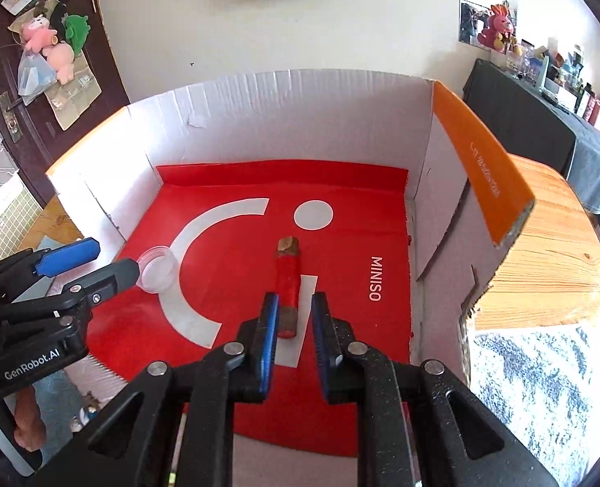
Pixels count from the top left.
[INFO] depth at pixel [114, 61]: 85 centimeters.
[INFO] depth to pixel [238, 123]: 19 centimeters.
[INFO] pixel [142, 278] distance from pixel [238, 123]: 15 centimeters.
[INFO] pixel [90, 199] camera distance: 16 centimeters.
[INFO] excess range of pixel [142, 278] relative to pixel [451, 315]: 7 centimeters.
[INFO] nearest pick (pixel [286, 447], pixel [255, 356]): Pixel [255, 356].
[INFO] point-to-point distance pixel [451, 315]–pixel [114, 61]: 175 centimeters.
